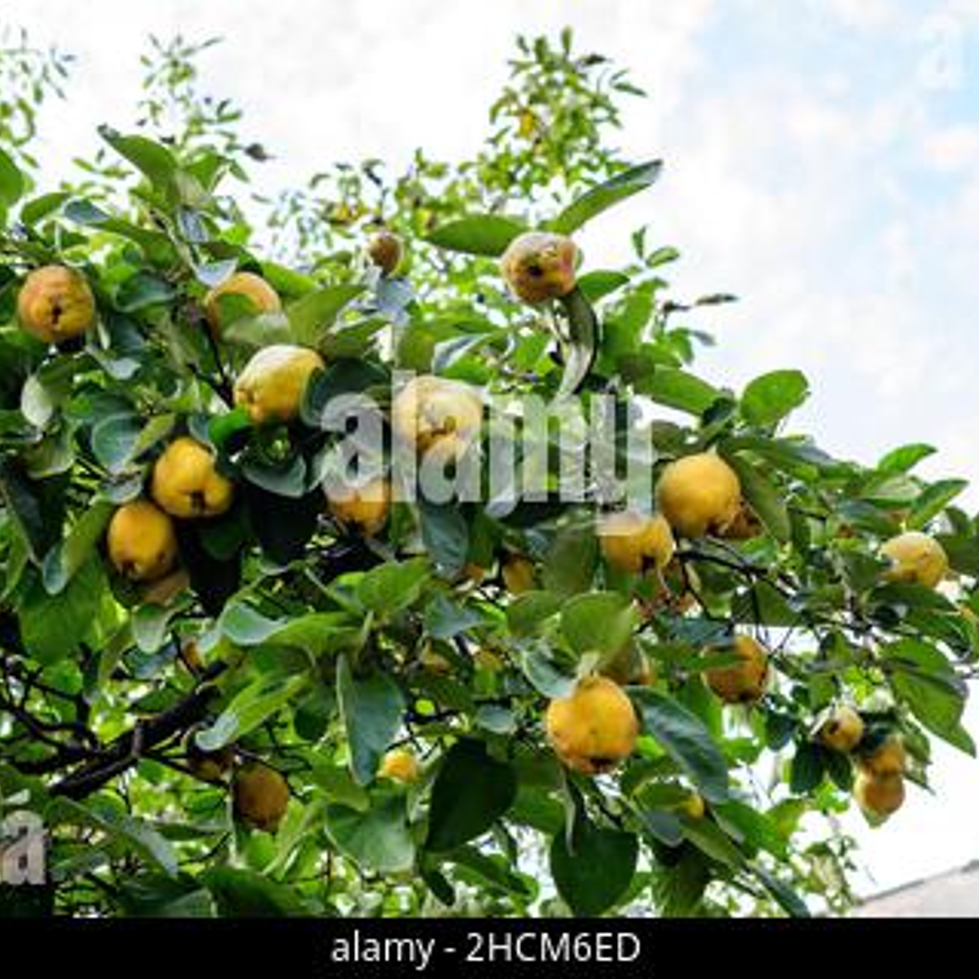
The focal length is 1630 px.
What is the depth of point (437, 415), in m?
1.469
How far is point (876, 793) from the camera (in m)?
2.172
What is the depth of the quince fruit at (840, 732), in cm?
211.3
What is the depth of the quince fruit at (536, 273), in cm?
160.3
